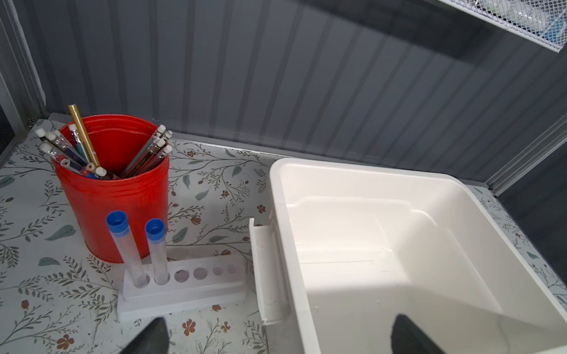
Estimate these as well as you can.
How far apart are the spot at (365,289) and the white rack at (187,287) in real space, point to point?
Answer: 287 millimetres
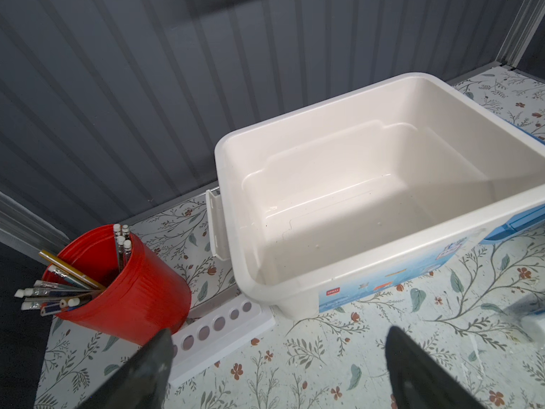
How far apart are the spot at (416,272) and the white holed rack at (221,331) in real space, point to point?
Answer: 262 millimetres
